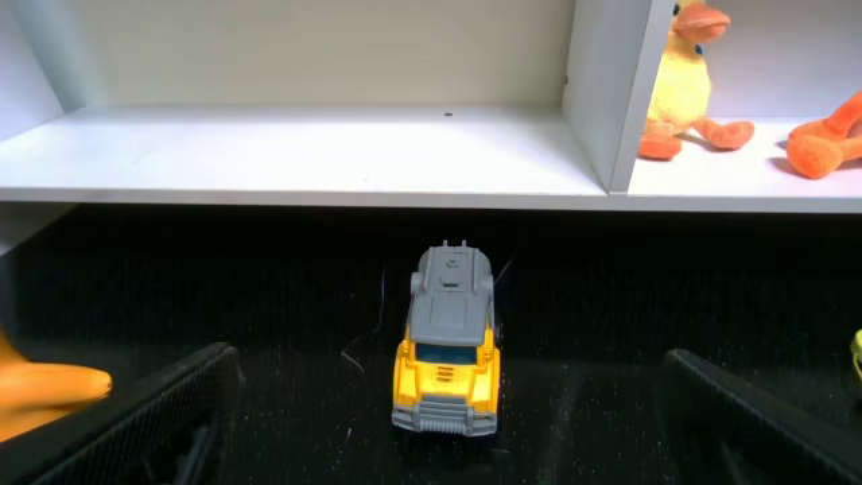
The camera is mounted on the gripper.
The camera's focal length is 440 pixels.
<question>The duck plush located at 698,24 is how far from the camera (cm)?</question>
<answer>~30.5 cm</answer>
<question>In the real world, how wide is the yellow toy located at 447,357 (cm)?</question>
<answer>~5.1 cm</answer>
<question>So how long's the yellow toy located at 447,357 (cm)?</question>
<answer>~11.0 cm</answer>
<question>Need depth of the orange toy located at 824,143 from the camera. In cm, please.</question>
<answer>~28.6 cm</answer>
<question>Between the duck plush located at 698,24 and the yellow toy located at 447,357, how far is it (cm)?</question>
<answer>~29.0 cm</answer>
